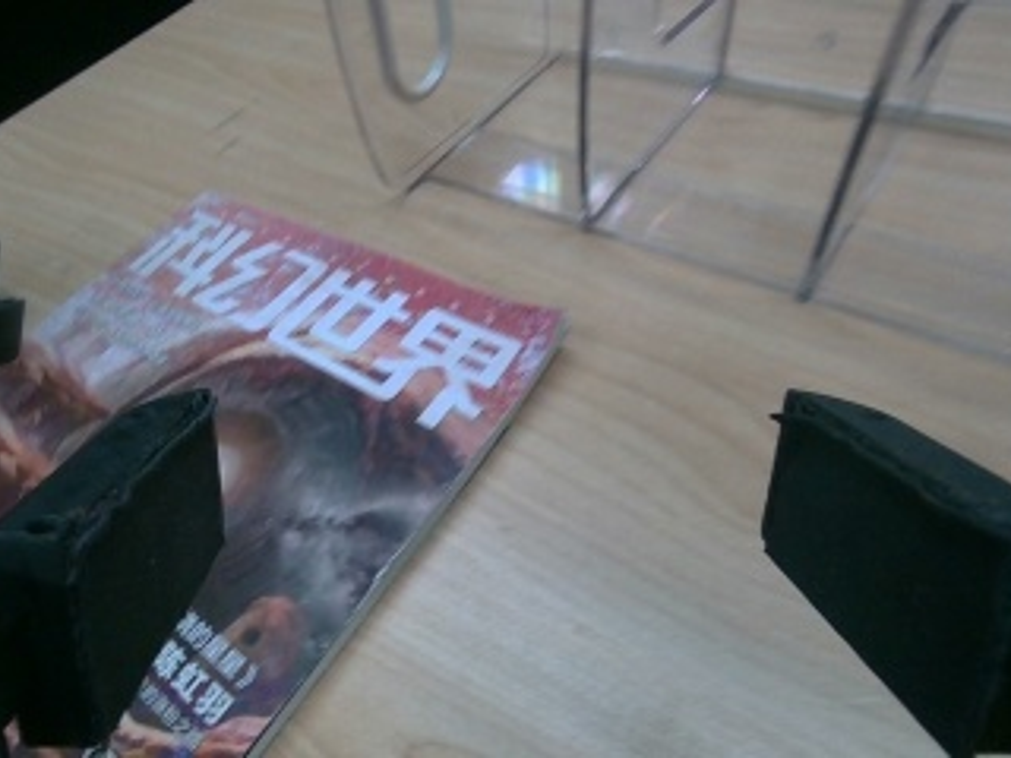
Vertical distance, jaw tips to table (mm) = 83
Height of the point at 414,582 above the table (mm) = 0
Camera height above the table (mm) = 176
